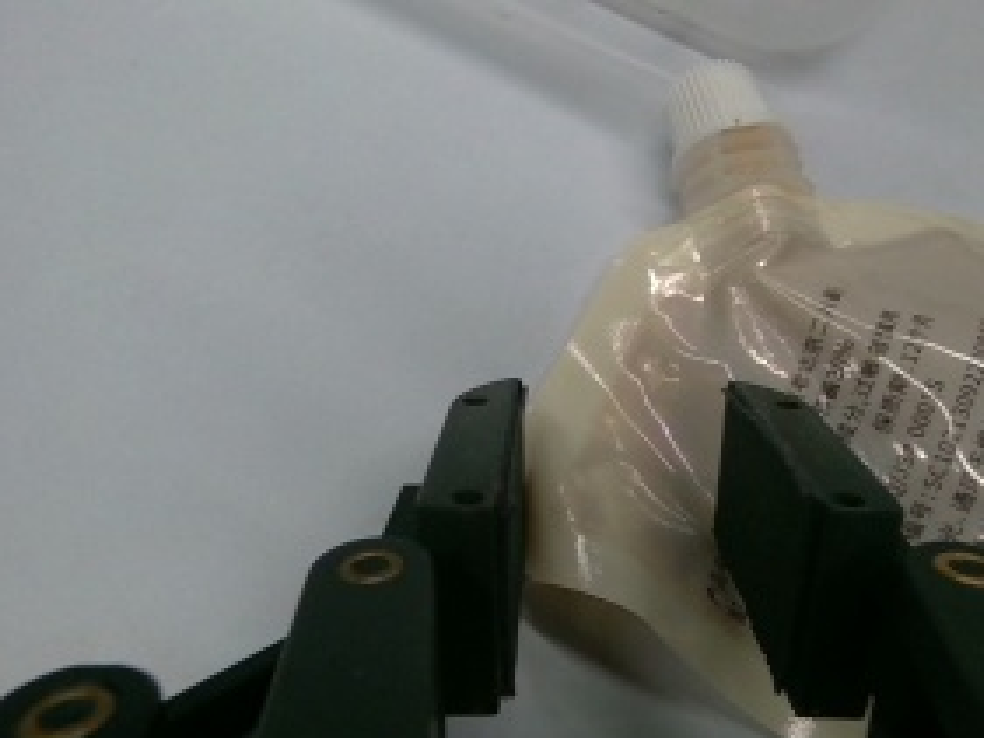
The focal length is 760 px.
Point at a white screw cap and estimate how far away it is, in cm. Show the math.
Location: (716, 103)
Edge pixels: (669, 120), (753, 87)
Size in pixels = √((753 − 669)² + (120 − 87)²) = 90 px
Physical size ≈ 1.6 cm
Depth = focal length × physical size / size in pixels = 760 × 1.6 / 90 = 13.5 cm
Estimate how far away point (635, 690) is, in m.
0.10
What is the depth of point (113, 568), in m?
0.10
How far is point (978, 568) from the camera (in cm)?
6.6
